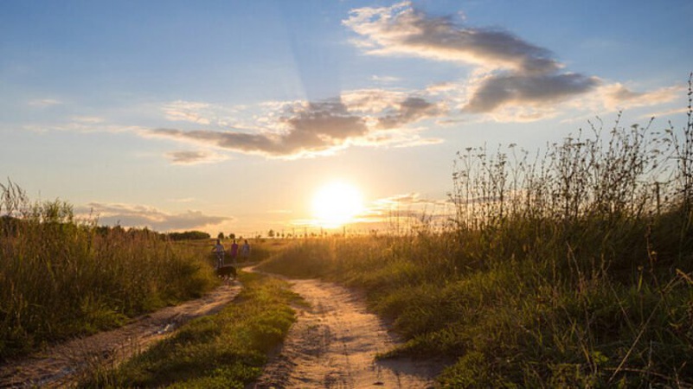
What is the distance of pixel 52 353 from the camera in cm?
874

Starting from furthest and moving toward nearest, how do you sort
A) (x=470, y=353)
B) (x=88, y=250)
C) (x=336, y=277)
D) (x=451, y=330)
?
1. (x=336, y=277)
2. (x=88, y=250)
3. (x=451, y=330)
4. (x=470, y=353)

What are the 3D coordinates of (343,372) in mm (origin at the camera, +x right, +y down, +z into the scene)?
(-38, 2626, 7434)

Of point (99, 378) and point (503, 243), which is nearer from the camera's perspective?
point (99, 378)

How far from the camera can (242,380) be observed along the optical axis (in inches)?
269

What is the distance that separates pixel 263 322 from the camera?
10.4m

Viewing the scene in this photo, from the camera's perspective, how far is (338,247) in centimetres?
2917

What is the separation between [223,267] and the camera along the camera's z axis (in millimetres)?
24094

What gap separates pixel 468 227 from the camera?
491 inches

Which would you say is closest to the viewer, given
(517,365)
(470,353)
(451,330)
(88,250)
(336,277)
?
(517,365)

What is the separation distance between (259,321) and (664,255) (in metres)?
7.59

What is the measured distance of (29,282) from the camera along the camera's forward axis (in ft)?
33.6

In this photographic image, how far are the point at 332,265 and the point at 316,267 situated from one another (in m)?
2.60

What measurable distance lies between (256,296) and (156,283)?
3532 mm

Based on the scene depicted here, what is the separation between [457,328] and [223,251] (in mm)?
22852

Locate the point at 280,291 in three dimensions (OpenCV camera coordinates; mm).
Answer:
(-2259, 3345, 17297)

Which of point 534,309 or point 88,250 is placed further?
point 88,250

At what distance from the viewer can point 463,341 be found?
726cm

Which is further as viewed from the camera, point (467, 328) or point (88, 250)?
point (88, 250)

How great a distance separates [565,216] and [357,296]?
284 inches

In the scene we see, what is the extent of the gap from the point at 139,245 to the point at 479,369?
47.6 ft

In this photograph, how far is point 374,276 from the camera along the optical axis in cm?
1605

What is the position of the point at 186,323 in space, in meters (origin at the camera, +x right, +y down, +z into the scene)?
(-3.76, 3.04, 11.82)
